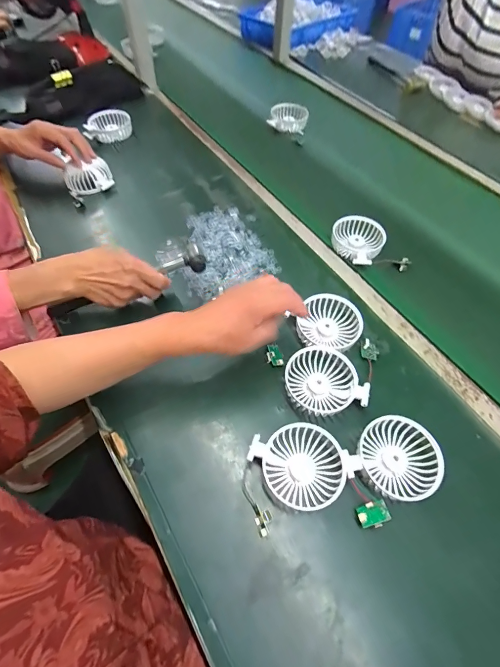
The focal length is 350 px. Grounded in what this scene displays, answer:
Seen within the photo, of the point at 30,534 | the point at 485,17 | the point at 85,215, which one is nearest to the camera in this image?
the point at 30,534

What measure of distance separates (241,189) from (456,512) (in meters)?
0.62

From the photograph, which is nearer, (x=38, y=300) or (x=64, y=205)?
(x=38, y=300)

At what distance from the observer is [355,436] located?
414 mm

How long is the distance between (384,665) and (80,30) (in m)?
1.40

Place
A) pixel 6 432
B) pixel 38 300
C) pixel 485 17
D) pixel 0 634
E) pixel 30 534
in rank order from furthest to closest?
pixel 485 17, pixel 38 300, pixel 6 432, pixel 30 534, pixel 0 634

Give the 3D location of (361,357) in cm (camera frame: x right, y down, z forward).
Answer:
(15.4, 3.3, 47.6)

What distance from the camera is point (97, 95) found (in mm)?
837

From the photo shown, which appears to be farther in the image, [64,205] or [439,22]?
[439,22]

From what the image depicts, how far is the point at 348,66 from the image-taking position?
1.03m

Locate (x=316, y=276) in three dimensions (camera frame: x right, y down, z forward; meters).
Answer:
(0.108, -0.092, 0.560)

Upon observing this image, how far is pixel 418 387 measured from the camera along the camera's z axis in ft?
1.51

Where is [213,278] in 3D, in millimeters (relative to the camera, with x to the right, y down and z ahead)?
(-58, -87, 545)

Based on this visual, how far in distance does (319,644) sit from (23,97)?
110.8cm

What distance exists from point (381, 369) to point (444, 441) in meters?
0.11

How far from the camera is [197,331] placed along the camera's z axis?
35.6 cm

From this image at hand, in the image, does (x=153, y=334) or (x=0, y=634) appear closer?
(x=0, y=634)

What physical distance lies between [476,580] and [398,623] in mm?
96

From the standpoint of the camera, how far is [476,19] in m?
0.87

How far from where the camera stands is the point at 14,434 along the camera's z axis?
0.34 m

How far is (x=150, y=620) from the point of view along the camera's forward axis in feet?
1.11

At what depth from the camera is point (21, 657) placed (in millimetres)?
200

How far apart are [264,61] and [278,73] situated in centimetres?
5.6
